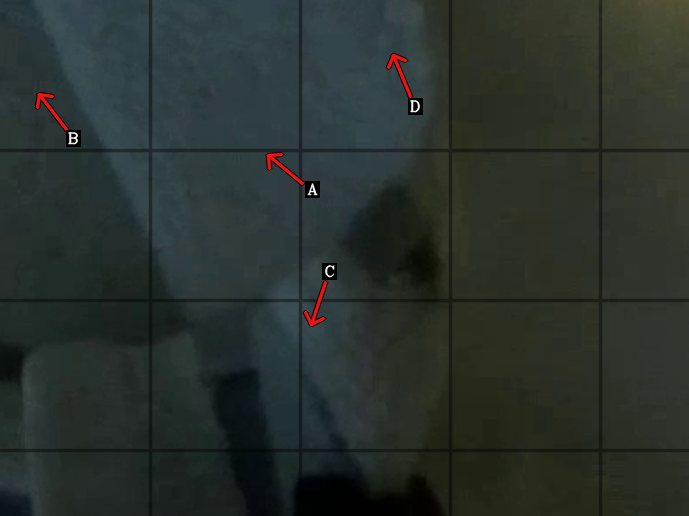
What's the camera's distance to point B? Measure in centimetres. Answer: Approximately 19.7 centimetres.
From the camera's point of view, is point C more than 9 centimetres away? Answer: Yes
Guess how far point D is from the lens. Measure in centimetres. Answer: 17.5 centimetres from the camera.
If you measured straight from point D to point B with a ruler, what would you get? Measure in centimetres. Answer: approx 5.7 centimetres
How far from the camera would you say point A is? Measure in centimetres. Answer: I'd estimate 18.0 centimetres.
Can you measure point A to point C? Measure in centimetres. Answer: Roughly 2.5 centimetres.
